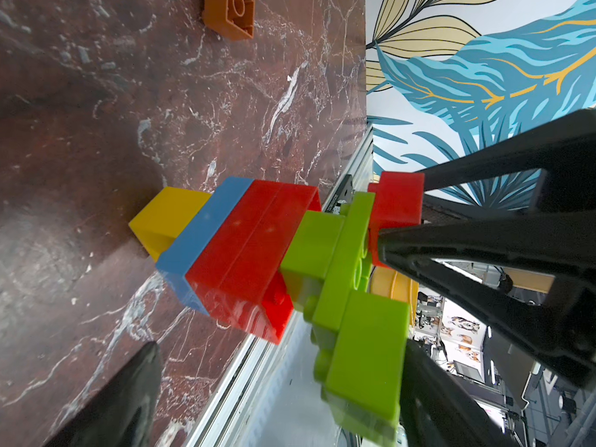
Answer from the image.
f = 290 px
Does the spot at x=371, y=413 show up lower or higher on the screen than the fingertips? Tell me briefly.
In the photo, the spot at x=371, y=413 appears lower than the fingertips.
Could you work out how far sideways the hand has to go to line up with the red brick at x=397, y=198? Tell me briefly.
Probably 5.3 centimetres to the right.
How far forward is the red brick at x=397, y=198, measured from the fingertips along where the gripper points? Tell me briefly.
4.9 centimetres.
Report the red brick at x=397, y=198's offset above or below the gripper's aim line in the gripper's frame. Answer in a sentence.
Jog 2.6 centimetres up.
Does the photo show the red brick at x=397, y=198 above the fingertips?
Yes.
